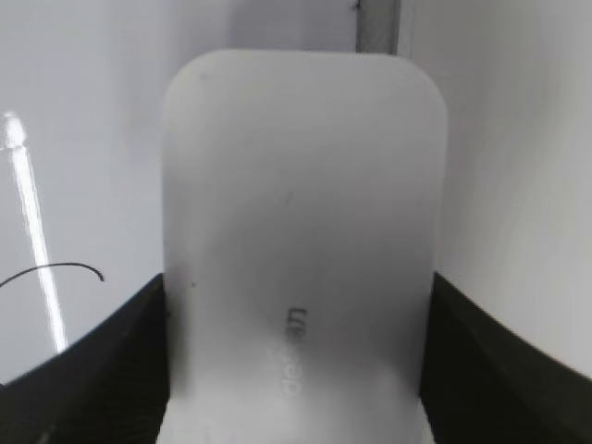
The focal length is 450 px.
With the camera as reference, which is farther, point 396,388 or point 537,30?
point 537,30

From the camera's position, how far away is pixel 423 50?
0.521ft

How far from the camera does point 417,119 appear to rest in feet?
0.326

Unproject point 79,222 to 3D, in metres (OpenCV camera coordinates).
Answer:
(-0.086, 0.007, 0.180)

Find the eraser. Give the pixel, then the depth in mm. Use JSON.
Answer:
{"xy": [302, 240], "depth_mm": 101}

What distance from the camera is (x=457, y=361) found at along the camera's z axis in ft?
0.287

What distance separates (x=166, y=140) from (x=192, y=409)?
6.4 centimetres

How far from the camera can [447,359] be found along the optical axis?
93mm

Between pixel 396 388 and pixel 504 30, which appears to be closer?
pixel 396 388

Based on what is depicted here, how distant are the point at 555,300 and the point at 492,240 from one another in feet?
0.124

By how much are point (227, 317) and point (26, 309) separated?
13.3 centimetres

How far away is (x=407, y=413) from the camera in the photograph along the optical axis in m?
0.111

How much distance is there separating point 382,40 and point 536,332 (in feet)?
0.441

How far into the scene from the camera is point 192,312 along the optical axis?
105 mm

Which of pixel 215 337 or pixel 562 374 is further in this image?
pixel 215 337

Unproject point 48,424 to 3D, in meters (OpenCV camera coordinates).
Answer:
(-0.033, 0.029, 0.060)

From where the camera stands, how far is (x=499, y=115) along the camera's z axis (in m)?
0.164

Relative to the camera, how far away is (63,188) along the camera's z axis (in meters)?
0.176
